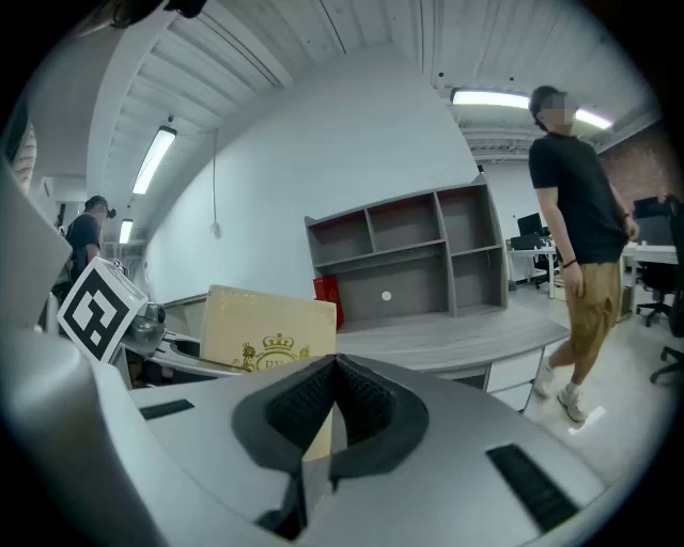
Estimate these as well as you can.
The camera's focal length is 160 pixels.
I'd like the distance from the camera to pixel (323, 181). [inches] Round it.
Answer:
around 34 inches
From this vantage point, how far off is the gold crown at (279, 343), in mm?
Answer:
around 167 millimeters
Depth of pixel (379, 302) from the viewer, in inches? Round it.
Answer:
around 33 inches
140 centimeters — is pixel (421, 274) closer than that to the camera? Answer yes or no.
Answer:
yes
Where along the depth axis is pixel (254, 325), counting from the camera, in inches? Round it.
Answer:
around 6 inches
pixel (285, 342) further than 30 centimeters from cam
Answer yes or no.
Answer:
no
